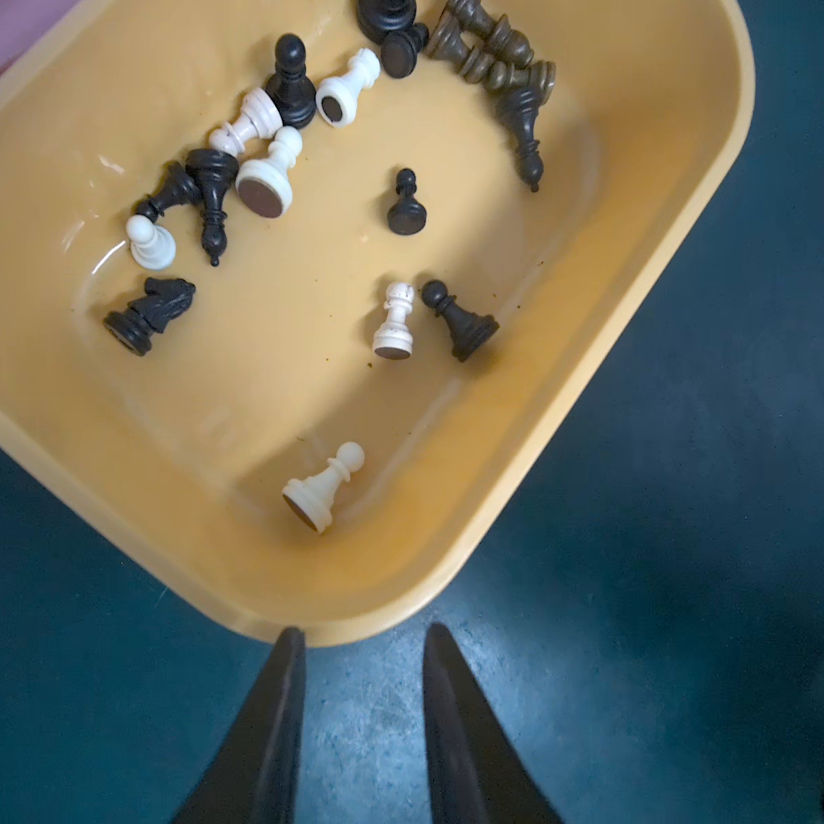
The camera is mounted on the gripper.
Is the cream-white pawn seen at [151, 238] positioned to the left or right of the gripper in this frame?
Left.
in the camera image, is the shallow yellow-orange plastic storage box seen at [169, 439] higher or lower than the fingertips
Higher.
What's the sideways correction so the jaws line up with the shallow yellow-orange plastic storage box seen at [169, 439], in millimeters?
Left: 71 mm.
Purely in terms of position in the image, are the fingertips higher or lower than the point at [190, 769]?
Higher.
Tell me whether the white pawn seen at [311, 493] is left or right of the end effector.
Left.
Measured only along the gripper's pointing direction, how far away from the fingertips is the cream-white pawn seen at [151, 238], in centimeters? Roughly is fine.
10 cm.
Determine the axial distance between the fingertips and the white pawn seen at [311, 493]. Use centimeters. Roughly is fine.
7 cm.
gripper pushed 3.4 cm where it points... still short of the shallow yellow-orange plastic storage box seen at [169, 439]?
Yes.
